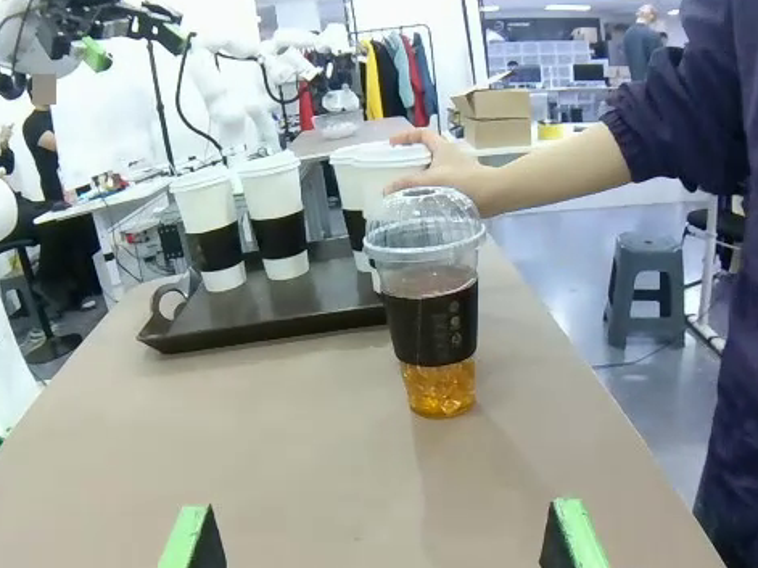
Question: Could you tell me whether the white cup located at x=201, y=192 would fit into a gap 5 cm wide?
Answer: no

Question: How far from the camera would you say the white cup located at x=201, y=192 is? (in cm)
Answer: around 73.1 cm

